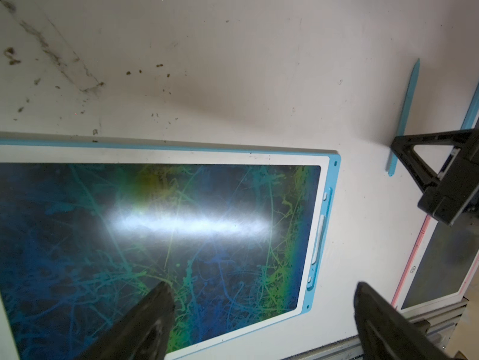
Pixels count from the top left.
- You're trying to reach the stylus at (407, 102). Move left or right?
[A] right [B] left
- A
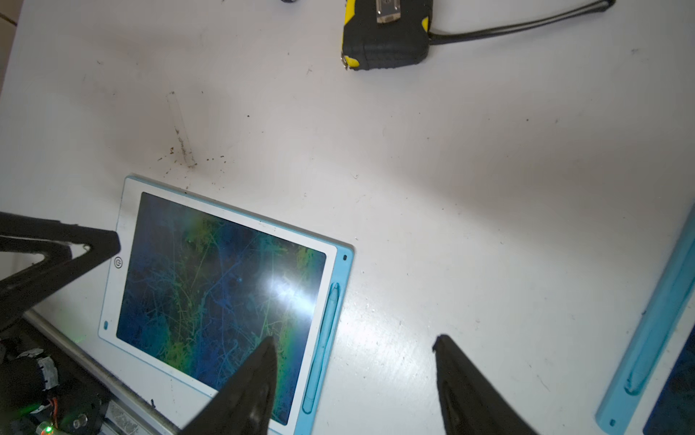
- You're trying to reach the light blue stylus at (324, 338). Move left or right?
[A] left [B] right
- A
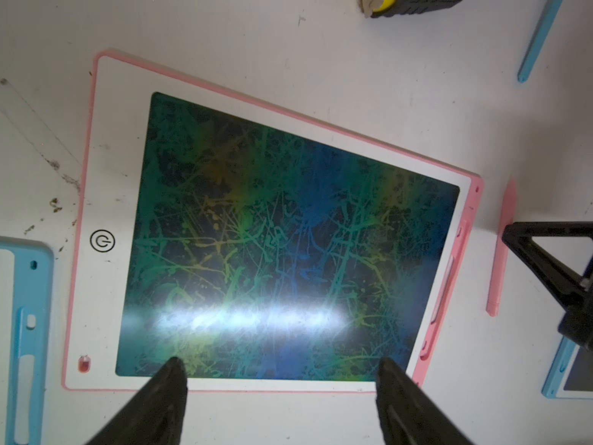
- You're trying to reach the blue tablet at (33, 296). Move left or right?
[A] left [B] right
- A
